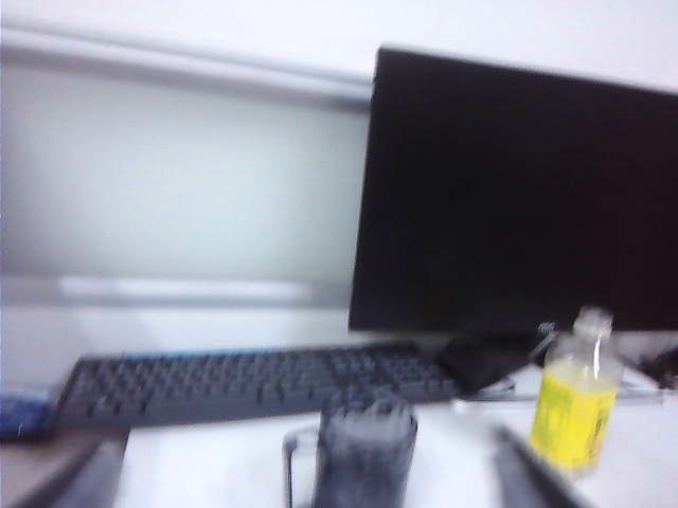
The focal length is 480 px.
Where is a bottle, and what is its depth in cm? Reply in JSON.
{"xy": [578, 407], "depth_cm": 45.3}
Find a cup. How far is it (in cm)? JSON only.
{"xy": [367, 450], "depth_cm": 34.2}
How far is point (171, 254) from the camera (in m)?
0.599
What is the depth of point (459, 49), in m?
0.620
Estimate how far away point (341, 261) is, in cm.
65.8
